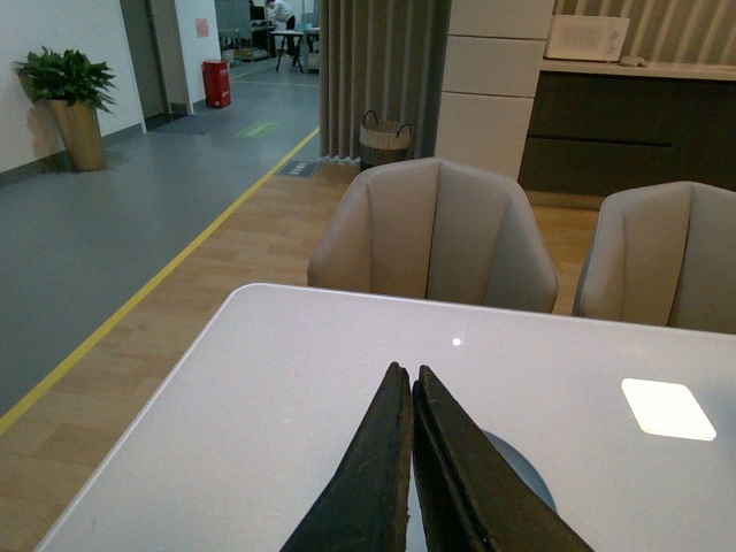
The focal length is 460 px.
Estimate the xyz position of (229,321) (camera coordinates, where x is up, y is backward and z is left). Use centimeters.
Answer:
(-6.3, -74.2, 22.3)

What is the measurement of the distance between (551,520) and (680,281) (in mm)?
1000

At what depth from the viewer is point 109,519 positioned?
442mm

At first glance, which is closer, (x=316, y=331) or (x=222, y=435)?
(x=222, y=435)

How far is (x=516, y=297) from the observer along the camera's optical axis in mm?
867

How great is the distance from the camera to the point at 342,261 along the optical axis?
920 mm

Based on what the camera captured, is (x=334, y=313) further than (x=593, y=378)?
Yes

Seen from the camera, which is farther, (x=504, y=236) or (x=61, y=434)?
(x=61, y=434)

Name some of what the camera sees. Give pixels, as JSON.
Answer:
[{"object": "plate", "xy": [523, 472]}]

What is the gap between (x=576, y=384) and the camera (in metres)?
0.624

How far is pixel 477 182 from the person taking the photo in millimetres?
888

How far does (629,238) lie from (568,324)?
0.227 meters

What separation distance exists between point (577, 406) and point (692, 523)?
16.7 centimetres

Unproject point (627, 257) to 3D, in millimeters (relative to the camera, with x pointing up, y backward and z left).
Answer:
(46, -837, -478)

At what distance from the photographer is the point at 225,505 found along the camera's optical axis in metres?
0.456

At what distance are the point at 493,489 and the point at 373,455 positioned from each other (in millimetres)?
18

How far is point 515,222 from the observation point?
0.858 m

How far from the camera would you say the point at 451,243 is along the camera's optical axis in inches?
36.47
